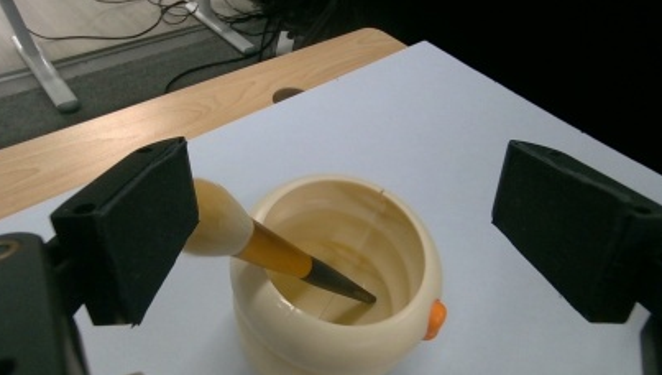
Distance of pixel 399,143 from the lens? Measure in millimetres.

376 millimetres

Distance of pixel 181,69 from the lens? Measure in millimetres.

1544 millimetres

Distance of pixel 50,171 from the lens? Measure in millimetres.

306 millimetres

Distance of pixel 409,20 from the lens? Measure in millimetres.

1276 millimetres

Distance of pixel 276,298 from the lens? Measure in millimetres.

145 millimetres

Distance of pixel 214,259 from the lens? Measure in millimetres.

259 millimetres

